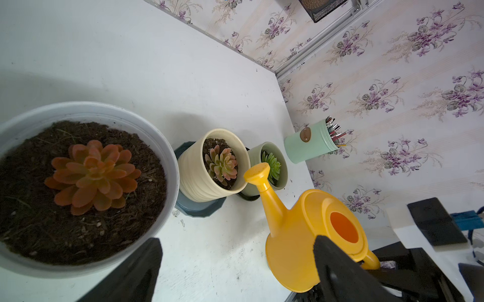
Does the hand's line of travel pass the pink-green succulent @ 222,167 at a distance of 4 cm or less? (Y/N) N
Looking at the gripper, is the white pot @ 162,146 off to its left or its right? left
Camera view: the ribbed cream pot @ 193,178 left or right of the gripper? left
how much to nudge the hand left or right for the orange succulent @ 92,175
Use cm. left 12.2 cm
If the end effector travels 20 cm straight along where it's pointed, does it stop short of the white pot @ 162,146? (Y/N) N
Sideways distance, fingertips to the watering can @ 296,235 in cm? right 7.4 cm
